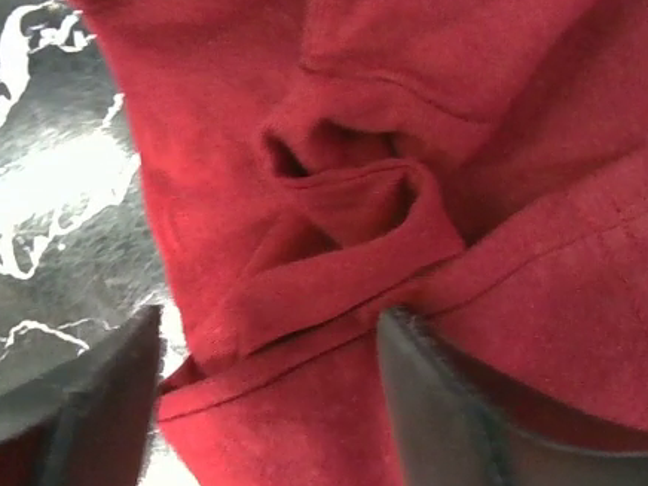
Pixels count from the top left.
From this vantage point, how far off is the surface at (577, 190) (centimetres)? No need to be exact. Number only.

14

Which of the surface at (73, 248) and the surface at (601, 26) is the camera farther from?

surface at (73, 248)

How much extra depth does the surface at (201, 320) have over the surface at (360, 229) (centimetres)? No need to be exact. Number only.

5

The surface at (244, 193) — depth (centimetres)? No need to be exact. Number only.

17

How far would I have to move to get from the surface at (201, 320) to the surface at (73, 248) in a straight line (centimetres)? No need to be exact. Number only.

7

